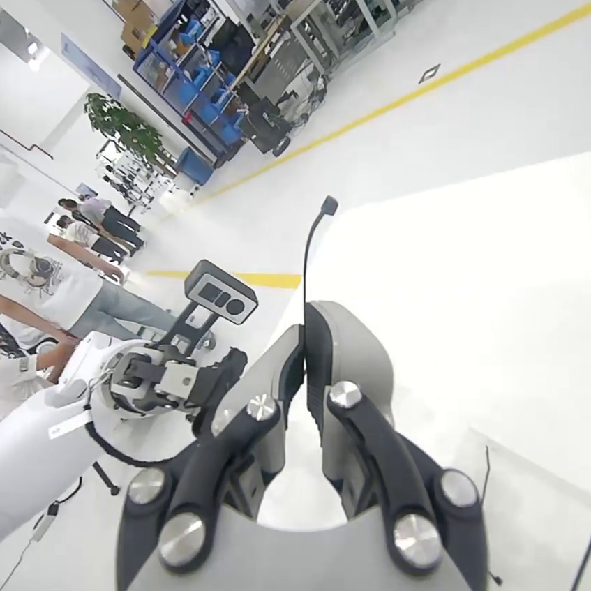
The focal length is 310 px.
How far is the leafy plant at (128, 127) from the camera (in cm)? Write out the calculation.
Physical span ≈ 55.7 cm
Opposite edges: (117, 143), (137, 115)
Span in pixels = √((137 - 117)² + (143 - 115)²) = 34 px
Depth = focal length × physical span / span in pixels = 310 × 55.7 / 34 = 507.9 cm
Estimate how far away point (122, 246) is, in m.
5.620
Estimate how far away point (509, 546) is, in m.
0.227
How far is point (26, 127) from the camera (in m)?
5.208
